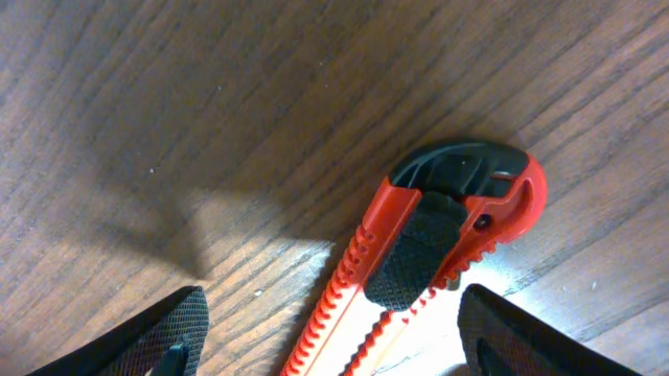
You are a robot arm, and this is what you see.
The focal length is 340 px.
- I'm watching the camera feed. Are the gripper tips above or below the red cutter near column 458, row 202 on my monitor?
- below
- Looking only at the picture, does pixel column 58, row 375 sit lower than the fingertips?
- yep
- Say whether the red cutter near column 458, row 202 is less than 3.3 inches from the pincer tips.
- yep
